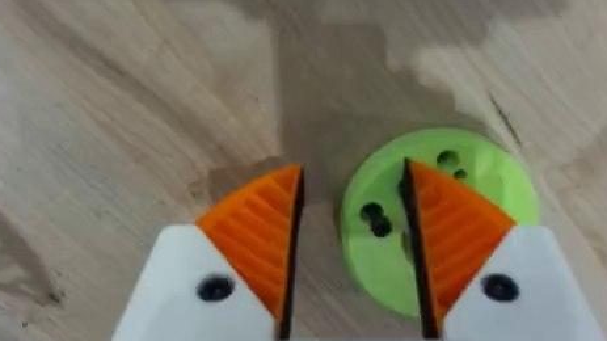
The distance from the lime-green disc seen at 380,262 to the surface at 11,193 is 156 mm.
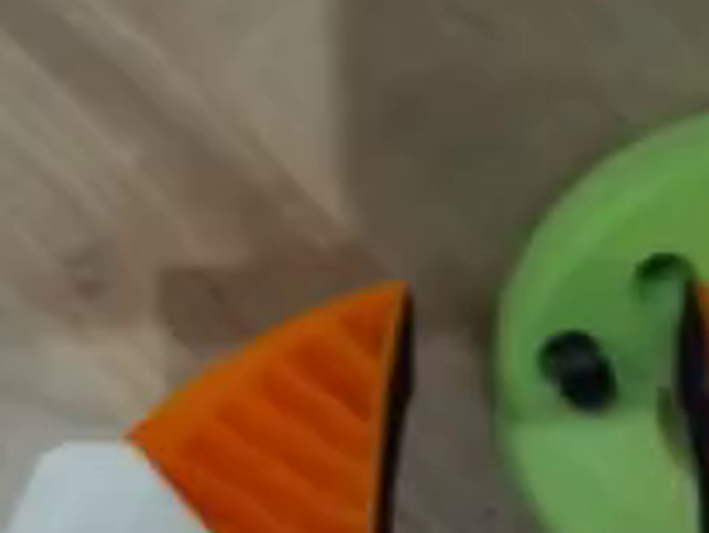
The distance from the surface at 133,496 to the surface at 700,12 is 110 mm.
